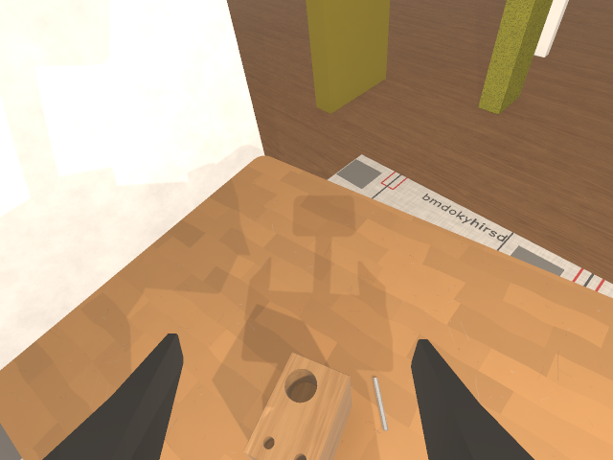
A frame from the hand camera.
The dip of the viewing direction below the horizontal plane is 49°.
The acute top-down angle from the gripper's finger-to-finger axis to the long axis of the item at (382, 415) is 84°.
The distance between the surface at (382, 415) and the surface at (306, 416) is 0.093 metres.
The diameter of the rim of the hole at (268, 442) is 0.007 metres.
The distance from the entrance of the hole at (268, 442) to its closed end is 0.012 metres.
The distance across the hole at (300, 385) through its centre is 0.023 metres.
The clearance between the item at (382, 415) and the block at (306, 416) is 0.022 metres.
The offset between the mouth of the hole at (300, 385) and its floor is 0.030 metres.
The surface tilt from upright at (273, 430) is 90°.
